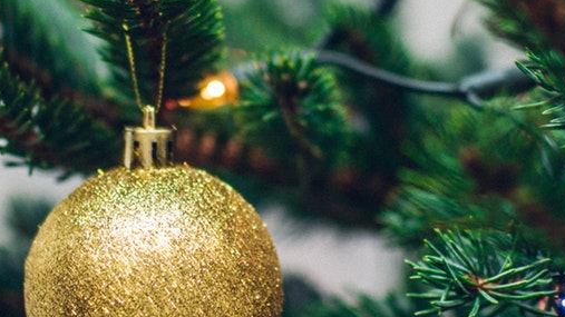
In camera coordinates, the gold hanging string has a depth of 192 millimetres.
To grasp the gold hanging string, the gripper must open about 8 millimetres.
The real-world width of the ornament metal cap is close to 12 millimetres.
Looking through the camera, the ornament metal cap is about 190 millimetres away.
